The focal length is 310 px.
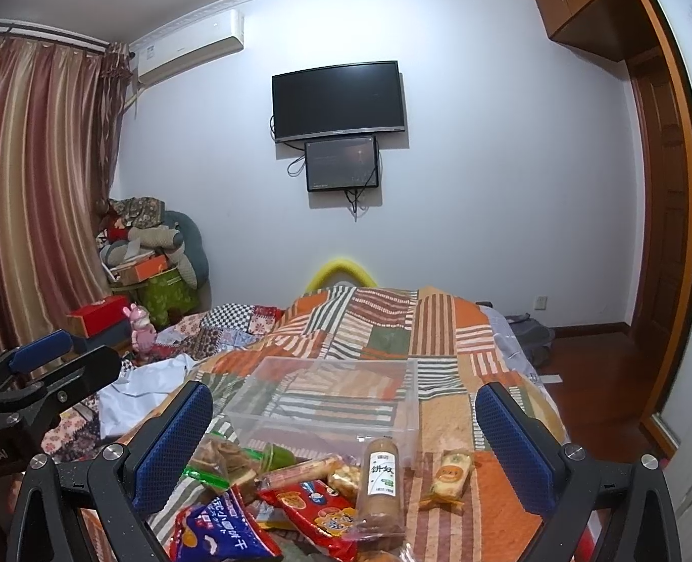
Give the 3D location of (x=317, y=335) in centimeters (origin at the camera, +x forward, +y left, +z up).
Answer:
(78.0, 7.2, -13.6)

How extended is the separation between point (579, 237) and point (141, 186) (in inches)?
118.77

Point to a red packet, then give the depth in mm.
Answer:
(317,517), 221 mm

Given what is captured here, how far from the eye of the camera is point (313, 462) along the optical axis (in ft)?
1.012

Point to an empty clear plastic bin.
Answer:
[332, 398]

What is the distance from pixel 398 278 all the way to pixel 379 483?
1.615 m

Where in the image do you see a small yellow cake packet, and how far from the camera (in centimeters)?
(448, 476), 28.7 centimeters

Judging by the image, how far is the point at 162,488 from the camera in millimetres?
65

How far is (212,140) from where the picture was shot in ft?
5.682

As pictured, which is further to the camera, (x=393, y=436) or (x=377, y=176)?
(x=377, y=176)

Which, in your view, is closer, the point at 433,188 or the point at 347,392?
the point at 347,392

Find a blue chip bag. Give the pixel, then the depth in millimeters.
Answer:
[220,528], 207 millimeters

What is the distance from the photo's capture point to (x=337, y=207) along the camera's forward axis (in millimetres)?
1751

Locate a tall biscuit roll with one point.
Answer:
[380,488]

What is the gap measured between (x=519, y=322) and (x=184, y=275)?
2027 millimetres

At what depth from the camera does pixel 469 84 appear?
4.752ft

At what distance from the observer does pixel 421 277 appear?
1799 millimetres

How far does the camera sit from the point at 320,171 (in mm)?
1631

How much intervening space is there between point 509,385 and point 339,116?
5.135 ft

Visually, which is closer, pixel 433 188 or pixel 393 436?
pixel 393 436

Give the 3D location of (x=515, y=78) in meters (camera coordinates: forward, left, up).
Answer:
(1.381, -1.017, 1.243)

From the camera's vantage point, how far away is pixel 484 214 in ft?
5.399
